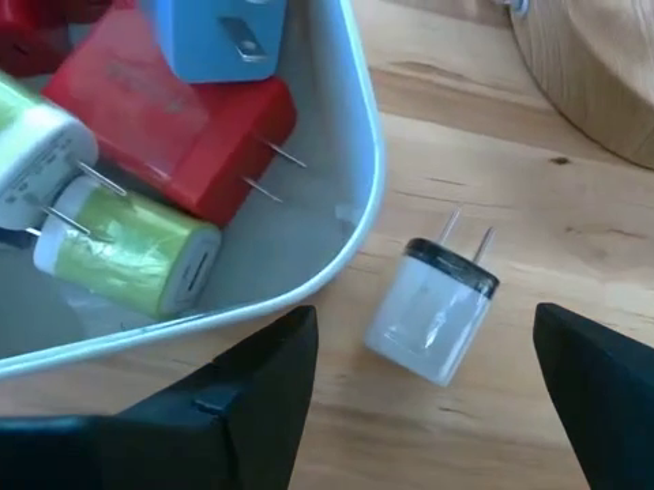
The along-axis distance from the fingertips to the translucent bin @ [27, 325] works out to 0.02 meters.
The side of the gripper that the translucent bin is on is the left.
